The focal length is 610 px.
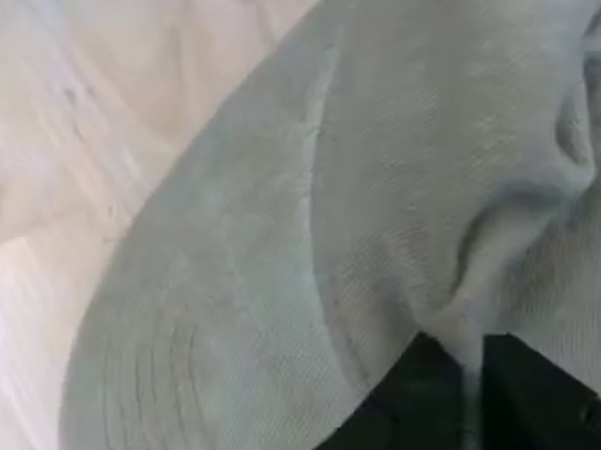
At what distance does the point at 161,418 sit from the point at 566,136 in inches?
3.94

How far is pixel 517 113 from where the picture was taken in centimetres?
10.5

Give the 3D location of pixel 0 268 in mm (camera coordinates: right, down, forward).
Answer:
(-74, 11, 168)

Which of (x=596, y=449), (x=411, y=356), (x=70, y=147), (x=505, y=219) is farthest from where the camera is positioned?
(x=70, y=147)

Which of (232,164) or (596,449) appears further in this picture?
(232,164)

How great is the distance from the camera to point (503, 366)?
0.081m

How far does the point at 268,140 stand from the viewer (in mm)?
132

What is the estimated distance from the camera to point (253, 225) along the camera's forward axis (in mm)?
130

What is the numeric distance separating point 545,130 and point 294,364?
0.066m

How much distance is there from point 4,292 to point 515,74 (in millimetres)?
136

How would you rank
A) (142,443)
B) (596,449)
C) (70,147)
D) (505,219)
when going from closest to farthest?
(596,449)
(505,219)
(142,443)
(70,147)

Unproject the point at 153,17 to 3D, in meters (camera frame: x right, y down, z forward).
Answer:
(-0.033, -0.048, 0.150)

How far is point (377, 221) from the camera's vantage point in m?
0.117

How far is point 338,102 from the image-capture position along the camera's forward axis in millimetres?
125

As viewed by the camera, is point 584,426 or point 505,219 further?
point 505,219

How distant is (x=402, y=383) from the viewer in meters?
0.078

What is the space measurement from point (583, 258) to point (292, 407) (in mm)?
64

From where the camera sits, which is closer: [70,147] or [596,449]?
[596,449]

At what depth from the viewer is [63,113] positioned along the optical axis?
0.159 metres

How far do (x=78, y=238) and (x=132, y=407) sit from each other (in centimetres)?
4.8

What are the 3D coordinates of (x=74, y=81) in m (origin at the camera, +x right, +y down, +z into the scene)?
(-0.053, -0.034, 0.157)

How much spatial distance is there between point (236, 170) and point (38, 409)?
9.0cm

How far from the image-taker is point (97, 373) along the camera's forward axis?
14.2 cm
